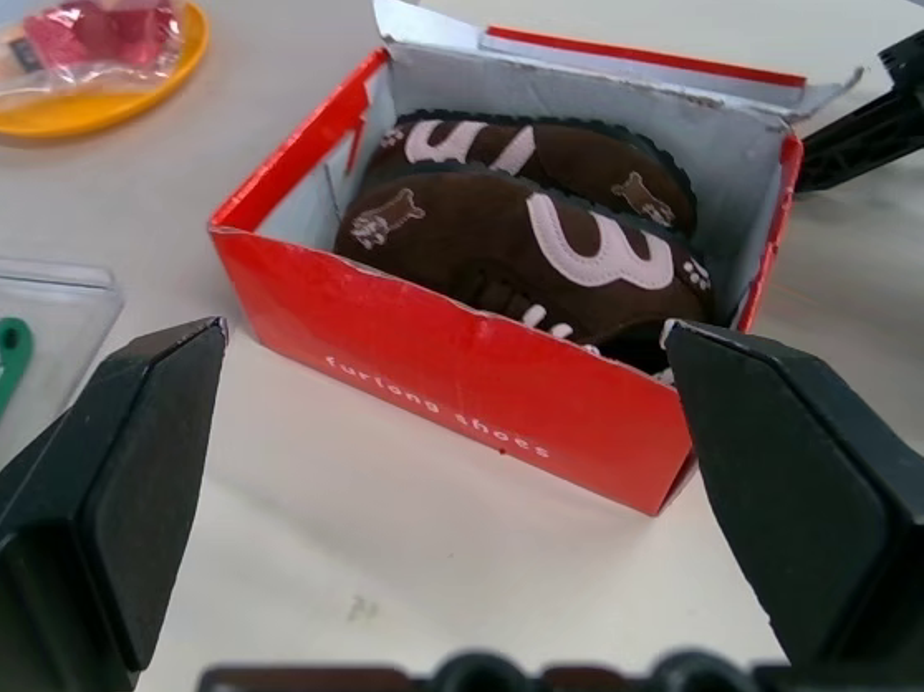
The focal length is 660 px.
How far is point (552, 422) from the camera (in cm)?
23.3
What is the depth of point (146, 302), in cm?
34.5
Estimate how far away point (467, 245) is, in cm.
24.7
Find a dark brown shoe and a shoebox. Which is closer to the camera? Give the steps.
Dark brown shoe: at (598, 163), depth ≈ 27.7 cm
Shoebox: at (577, 414), depth ≈ 22.1 cm
Comparison: 22.1 < 27.7
Answer: shoebox
